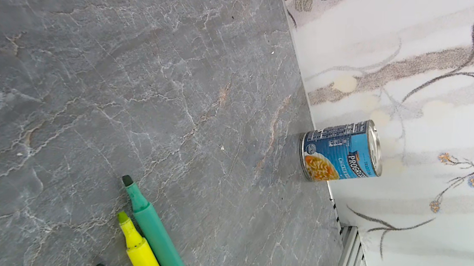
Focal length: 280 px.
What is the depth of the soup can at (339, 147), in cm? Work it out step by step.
Real size ≈ 7.8 cm
Opposite edges: (338, 126), (342, 178)
Apparent size = √((342 − 338)² + (178 − 126)²) = 52 px
Depth = focal length × real size ÷ apparent size = 280 × 7.8 ÷ 52 = 42.0 cm
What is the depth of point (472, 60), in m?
0.475
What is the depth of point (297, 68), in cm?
51.7
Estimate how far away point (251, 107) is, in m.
0.371
